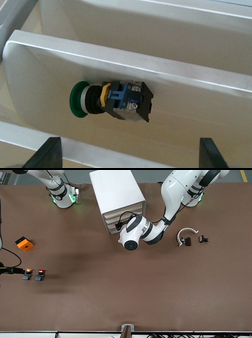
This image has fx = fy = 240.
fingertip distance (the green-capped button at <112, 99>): 6.2 centimetres
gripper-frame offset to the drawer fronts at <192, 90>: Right 4.7 centimetres; up 3.8 centimetres; forward 2.5 centimetres
